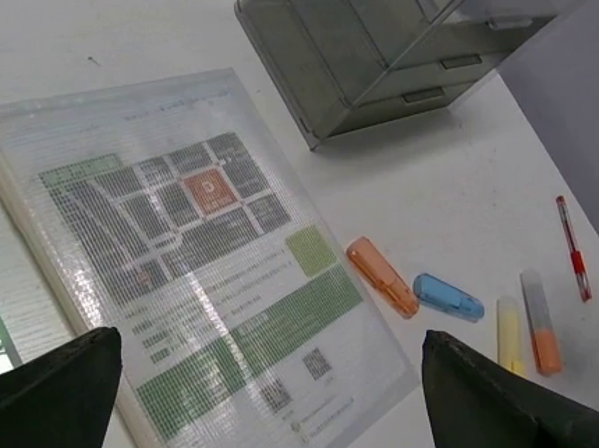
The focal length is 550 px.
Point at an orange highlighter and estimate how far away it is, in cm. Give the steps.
Location: (364, 255)
Opposite edges: (353, 242), (413, 313)
Size in the image = sqrt((413 - 353)^2 + (313 - 242)^2) = 93 px
True size: about 8.6 cm
Distance from the camera = focal length * true size / size in the image = 550 * 8.6 / 93 = 50.9 cm
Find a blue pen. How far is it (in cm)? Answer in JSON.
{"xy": [439, 295], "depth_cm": 51.5}
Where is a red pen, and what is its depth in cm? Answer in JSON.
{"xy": [563, 205], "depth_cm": 72.4}
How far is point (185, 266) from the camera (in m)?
0.402
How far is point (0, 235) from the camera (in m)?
0.344
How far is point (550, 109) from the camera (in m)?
0.787
